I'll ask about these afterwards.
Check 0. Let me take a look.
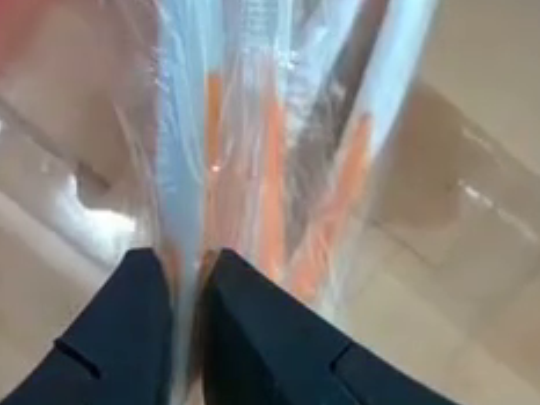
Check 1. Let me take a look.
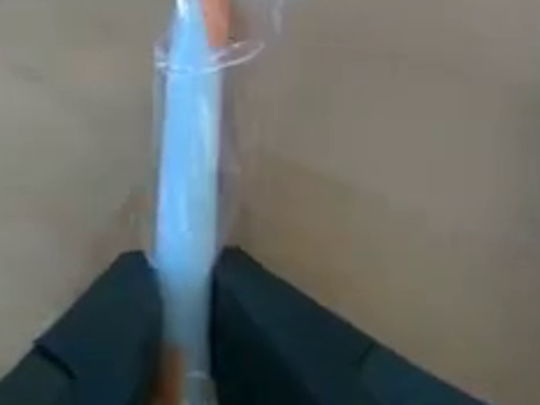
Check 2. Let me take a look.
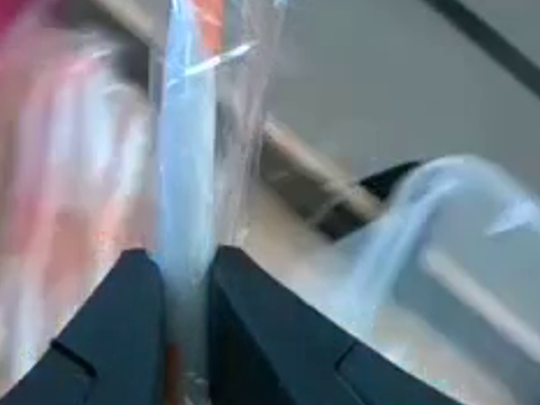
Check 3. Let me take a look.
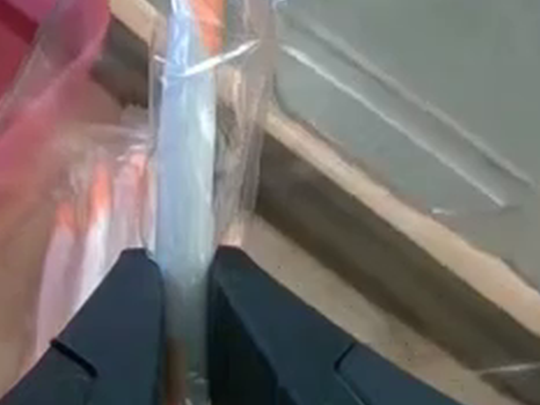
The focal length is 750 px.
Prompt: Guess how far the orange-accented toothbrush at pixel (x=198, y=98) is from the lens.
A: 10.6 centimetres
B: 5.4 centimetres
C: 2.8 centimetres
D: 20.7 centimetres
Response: A

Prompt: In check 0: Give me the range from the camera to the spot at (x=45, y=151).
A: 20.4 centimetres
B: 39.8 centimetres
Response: A

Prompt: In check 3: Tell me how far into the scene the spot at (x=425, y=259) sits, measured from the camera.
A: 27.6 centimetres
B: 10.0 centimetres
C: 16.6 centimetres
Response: A

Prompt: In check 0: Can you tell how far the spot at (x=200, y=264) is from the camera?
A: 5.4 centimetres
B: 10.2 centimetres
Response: B

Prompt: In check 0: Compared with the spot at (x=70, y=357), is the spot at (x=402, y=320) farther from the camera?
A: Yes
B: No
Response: A

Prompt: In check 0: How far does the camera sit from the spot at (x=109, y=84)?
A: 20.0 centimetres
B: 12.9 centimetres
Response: A

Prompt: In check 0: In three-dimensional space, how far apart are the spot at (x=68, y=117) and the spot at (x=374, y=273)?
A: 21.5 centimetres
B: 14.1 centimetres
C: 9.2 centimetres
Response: C

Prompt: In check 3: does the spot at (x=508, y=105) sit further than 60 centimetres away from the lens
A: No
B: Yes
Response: B

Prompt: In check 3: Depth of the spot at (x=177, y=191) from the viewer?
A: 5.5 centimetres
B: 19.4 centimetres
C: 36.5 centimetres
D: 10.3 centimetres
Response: D

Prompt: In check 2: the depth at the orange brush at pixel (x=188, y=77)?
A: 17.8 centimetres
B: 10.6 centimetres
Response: B

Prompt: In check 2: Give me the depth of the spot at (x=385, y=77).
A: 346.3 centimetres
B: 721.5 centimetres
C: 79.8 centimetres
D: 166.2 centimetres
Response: D

